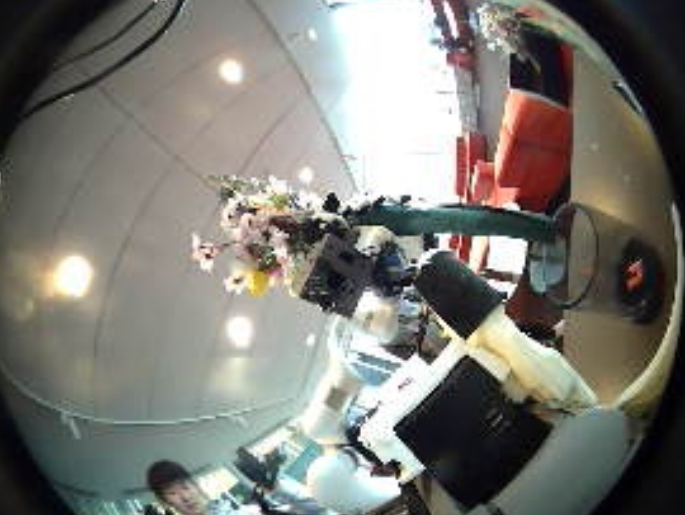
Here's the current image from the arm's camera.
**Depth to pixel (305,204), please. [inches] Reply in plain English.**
From where the picture was taken, pixel (305,204) is about 11.7 inches away.

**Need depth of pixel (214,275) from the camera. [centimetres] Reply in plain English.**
The distance between the lens and pixel (214,275) is 157.9 centimetres.

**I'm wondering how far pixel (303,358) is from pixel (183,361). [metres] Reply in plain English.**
The actual distance between pixel (183,361) and pixel (303,358) is close to 2.056 metres.

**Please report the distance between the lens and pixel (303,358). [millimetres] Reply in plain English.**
From the lens, pixel (303,358) is about 2958 millimetres away.

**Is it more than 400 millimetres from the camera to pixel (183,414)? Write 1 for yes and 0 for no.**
1

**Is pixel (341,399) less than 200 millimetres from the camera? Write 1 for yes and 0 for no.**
0

